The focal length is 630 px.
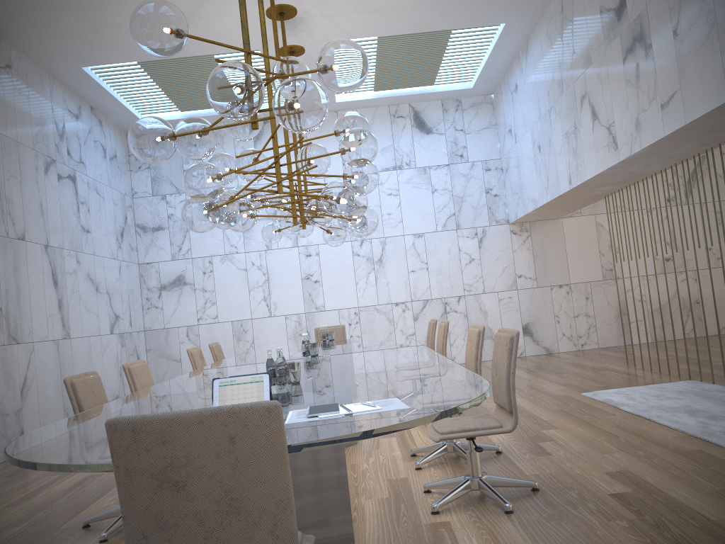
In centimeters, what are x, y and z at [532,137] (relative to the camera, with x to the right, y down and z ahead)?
(267, -211, 983)

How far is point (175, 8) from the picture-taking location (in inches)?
122

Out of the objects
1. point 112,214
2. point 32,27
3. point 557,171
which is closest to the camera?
point 32,27

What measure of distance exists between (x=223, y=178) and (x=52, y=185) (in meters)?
5.42

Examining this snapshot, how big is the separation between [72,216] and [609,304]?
9.34 metres

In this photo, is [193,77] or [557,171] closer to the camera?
[557,171]

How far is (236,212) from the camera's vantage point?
4.96 meters

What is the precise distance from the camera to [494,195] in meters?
11.9

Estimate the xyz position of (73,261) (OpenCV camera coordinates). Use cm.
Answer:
(-415, -16, 904)

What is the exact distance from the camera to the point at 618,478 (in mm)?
3896

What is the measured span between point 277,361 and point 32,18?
612 centimetres

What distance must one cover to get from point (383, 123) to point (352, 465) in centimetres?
824

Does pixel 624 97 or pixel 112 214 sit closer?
pixel 624 97

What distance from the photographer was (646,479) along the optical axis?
381 cm

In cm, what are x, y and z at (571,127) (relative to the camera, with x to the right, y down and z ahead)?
(272, -188, 815)

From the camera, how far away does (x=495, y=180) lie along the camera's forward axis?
1188cm

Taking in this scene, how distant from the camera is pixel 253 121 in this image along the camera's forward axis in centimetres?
365

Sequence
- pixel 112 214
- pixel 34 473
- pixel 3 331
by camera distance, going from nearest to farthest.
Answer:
1. pixel 34 473
2. pixel 3 331
3. pixel 112 214

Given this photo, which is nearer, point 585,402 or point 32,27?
point 585,402

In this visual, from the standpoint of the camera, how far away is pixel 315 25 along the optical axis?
8308 mm

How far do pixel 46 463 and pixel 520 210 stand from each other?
32.3 ft

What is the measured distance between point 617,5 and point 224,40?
4900 mm

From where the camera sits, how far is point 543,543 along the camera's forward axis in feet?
9.93
